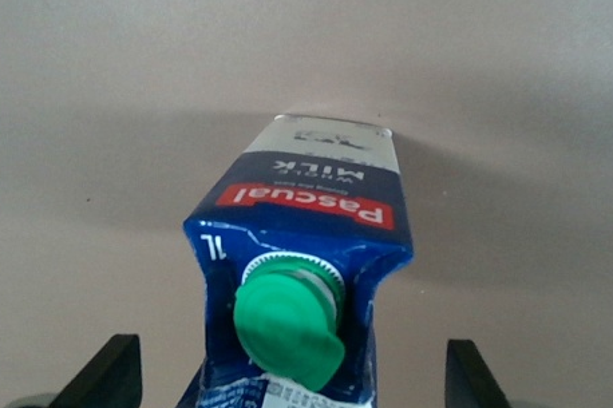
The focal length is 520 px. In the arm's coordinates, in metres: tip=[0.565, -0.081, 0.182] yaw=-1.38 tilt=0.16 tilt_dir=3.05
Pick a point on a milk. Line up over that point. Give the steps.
Milk: at (303, 245)
Where the gripper would land: (294, 367)
Error right in the picture ≈ 0.004 m
Error up in the picture ≈ 0.042 m
Picture right, in the arm's axes = (cos(yaw), sin(yaw)) = (cos(-1.38), sin(-1.38)) = (0.190, -0.982)
Picture up, in the arm's axes = (-sin(yaw), cos(yaw)) = (0.982, 0.190)
Move = error right * picture right + error up * picture up = 0.004 * (0.190, -0.982) + 0.042 * (0.982, 0.190) = (0.042, 0.004) m
Goal = tip + move = (0.565, -0.081) + (0.042, 0.004) = (0.607, -0.077) m
Distance to move = sqrt(0.042^2 + 0.004^2) = 0.042 m
Lined up to begin with (within 0.02 m)? 0.042 >= 0.02, so no
